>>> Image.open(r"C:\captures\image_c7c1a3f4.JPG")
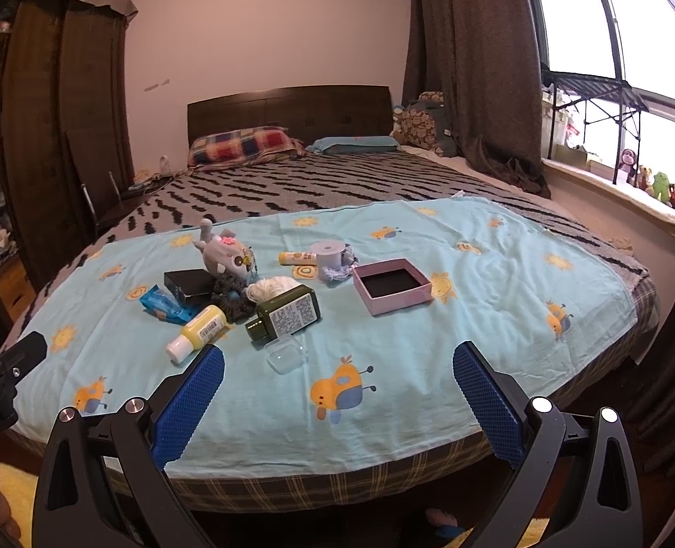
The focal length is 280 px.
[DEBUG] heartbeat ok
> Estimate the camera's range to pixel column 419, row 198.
Approx. 76.1 centimeters
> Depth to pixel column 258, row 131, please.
Approx. 145.5 centimeters
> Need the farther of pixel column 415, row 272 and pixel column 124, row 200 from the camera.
Pixel column 124, row 200
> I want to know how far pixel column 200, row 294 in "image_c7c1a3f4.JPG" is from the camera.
Approx. 33.7 centimeters
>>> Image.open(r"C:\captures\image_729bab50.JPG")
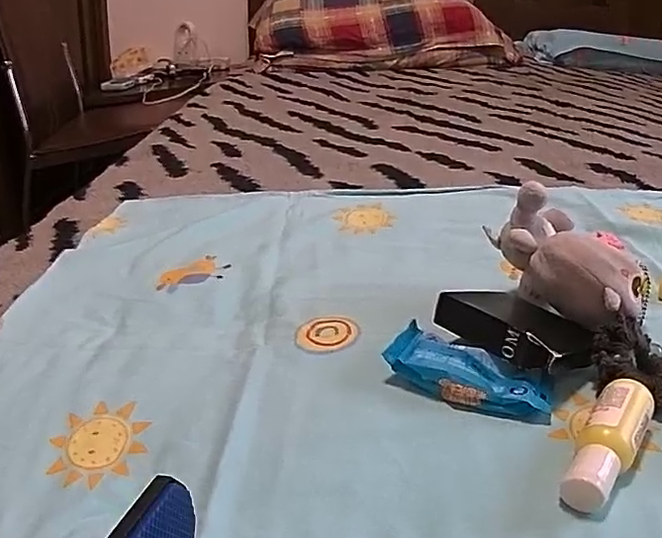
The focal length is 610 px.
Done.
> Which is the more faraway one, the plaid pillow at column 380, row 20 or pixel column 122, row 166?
The plaid pillow at column 380, row 20
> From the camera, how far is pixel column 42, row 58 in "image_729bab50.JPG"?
Approx. 149.1 centimeters
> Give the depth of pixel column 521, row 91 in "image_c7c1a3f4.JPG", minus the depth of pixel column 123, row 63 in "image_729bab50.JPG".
-111.0 centimeters
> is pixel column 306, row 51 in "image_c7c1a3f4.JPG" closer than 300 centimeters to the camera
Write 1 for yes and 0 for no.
1
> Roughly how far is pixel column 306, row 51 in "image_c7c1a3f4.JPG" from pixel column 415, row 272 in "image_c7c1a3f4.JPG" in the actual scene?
Approx. 200.7 centimeters
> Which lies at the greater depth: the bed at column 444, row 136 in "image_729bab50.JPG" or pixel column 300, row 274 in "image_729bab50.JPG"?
The bed at column 444, row 136 in "image_729bab50.JPG"
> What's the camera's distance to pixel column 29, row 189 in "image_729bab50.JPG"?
Approx. 143.1 centimeters
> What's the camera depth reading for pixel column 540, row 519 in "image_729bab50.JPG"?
Approx. 24.8 centimeters
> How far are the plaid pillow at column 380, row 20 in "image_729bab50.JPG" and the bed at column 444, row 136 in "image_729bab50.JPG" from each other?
Approx. 75.7 centimeters
